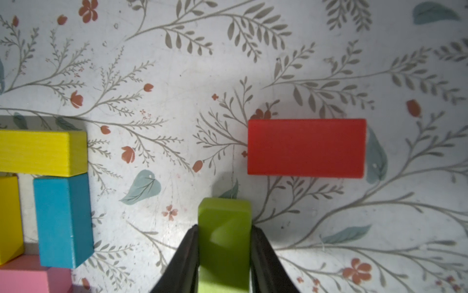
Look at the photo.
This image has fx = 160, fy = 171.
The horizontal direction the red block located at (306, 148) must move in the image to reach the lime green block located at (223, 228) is left.
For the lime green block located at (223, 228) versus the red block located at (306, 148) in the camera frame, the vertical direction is down.
